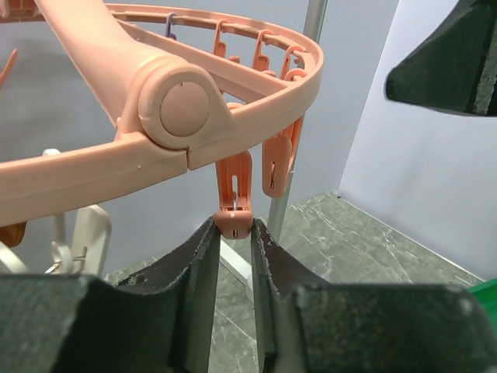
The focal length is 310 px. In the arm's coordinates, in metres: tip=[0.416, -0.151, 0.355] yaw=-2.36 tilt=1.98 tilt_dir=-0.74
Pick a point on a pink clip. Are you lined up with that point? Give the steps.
Pink clip: at (234, 190)
Going straight down, the gripper lands at: (235, 224)
Gap right in the image ≈ -0.002 m
Gap up in the image ≈ 0.002 m
Image right, in the arm's axes = (cos(yaw), sin(yaw)) = (cos(-2.36), sin(-2.36)) = (-0.710, -0.704)
Image up, in the arm's axes = (-sin(yaw), cos(yaw)) = (0.704, -0.710)
Move = gap right × image right + gap up × image up = -0.002 × (-0.710, -0.704) + 0.002 × (0.704, -0.710) = (0.003, 0.000) m
Goal = tip + move = (0.416, -0.151) + (0.003, 0.000) = (0.419, -0.151) m
Distance to move = √(0.003² + 0.000²) = 0.003 m
Lined up (within 0.02 m)? 0.003 < 0.02, so yes
